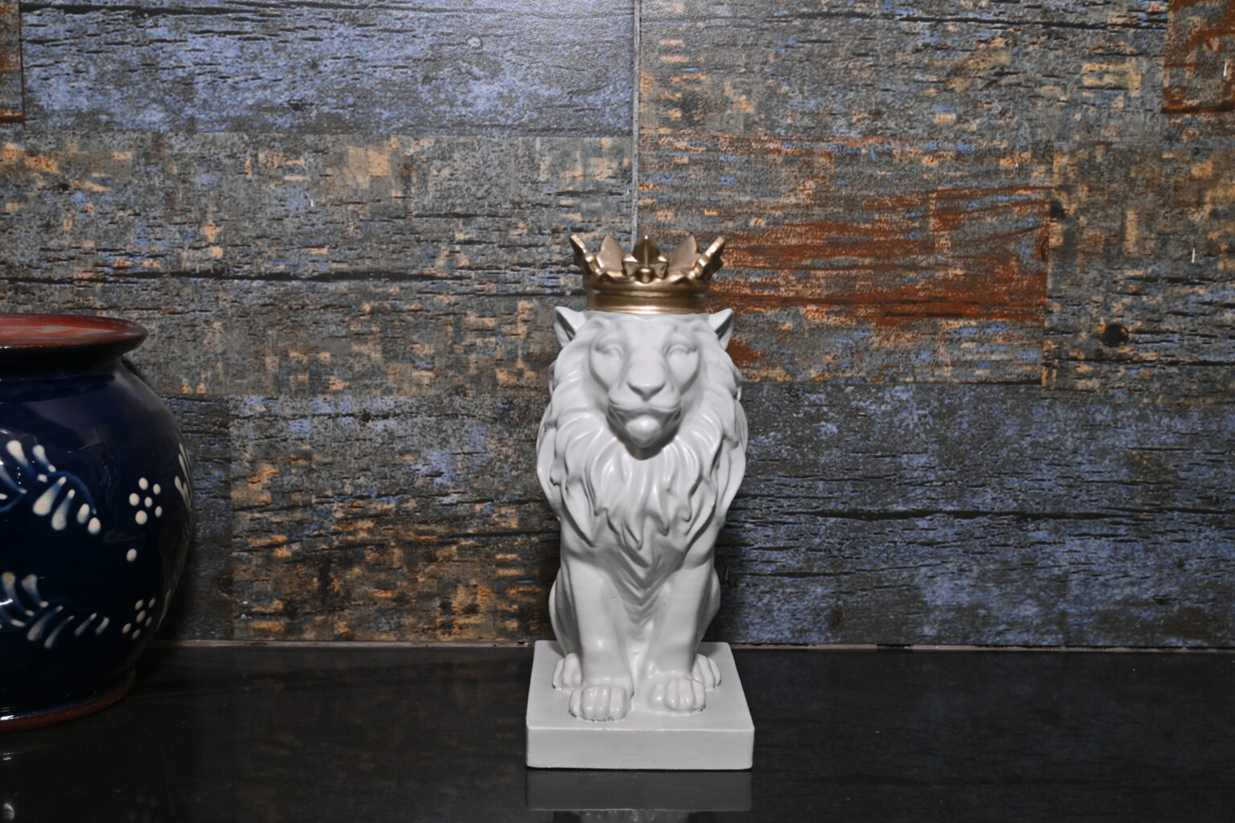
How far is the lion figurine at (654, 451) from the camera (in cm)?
65.2
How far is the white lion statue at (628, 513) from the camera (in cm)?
65.5
